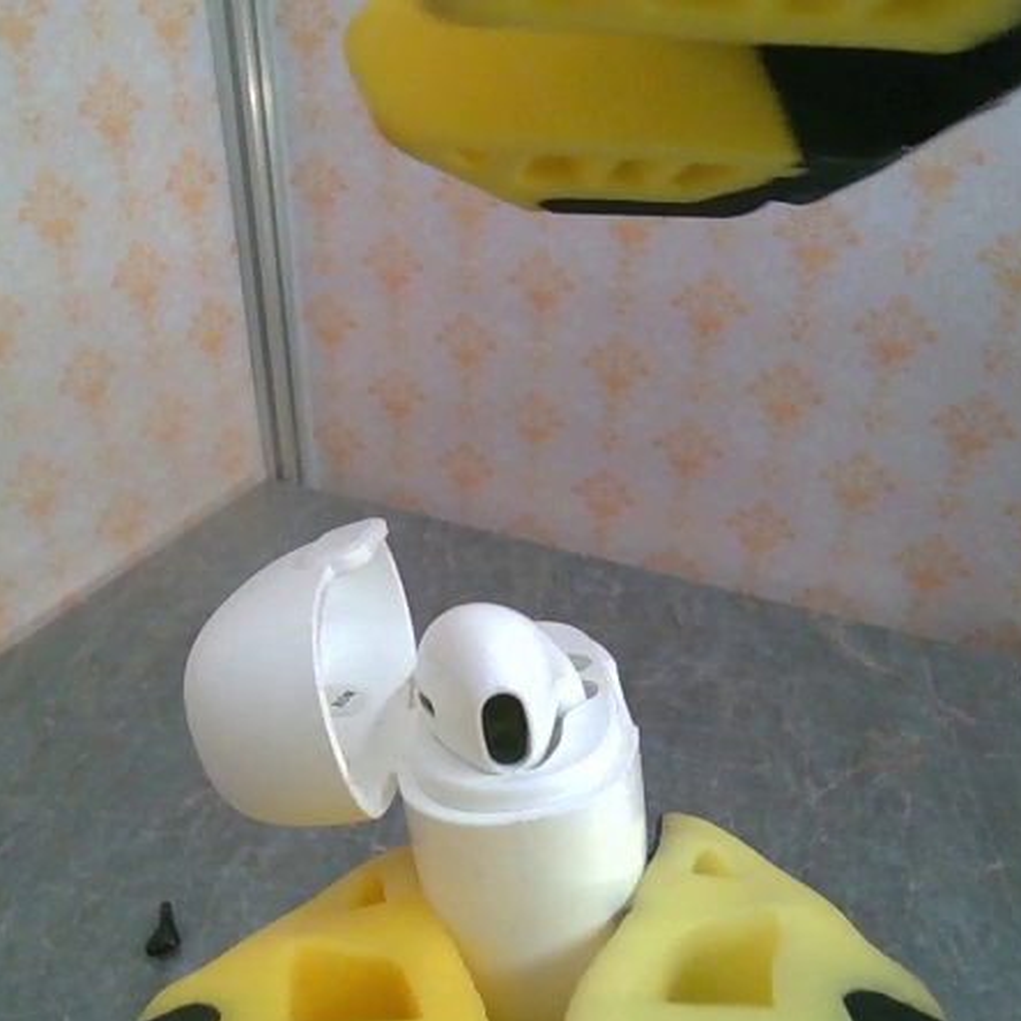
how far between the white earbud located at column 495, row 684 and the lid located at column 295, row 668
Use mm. My estimate is 15mm.
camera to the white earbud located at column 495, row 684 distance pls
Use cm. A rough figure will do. It's 7cm away.
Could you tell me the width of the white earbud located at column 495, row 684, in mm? About 13mm, judging by the image.
